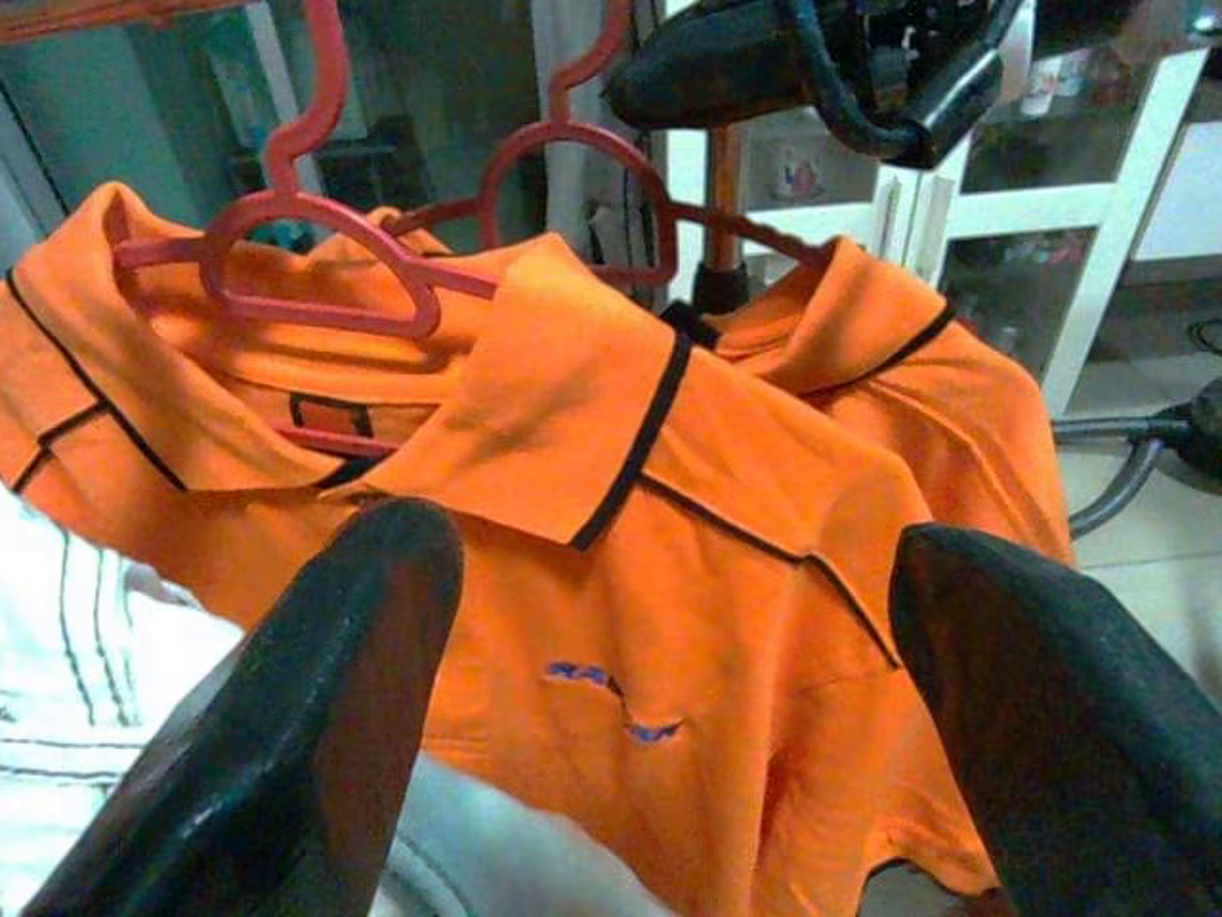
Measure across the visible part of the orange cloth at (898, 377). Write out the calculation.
Physical size ≈ 13.2 cm
Opposite edges: (776, 285), (1064, 503)
Size in pixels = √((1064 - 776)² + (503 - 285)²) = 361 px
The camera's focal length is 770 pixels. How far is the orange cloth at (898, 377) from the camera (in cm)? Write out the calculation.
Depth = focal length × physical size / size in pixels = 770 × 13.2 / 361 = 28.2 cm
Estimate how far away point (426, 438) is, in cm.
22.7
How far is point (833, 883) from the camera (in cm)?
30.0
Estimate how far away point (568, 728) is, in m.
0.292
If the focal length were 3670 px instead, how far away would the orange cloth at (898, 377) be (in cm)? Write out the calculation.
Depth = focal length × physical size / size in pixels = 3670 × 13.2 / 361 = 134.2 cm
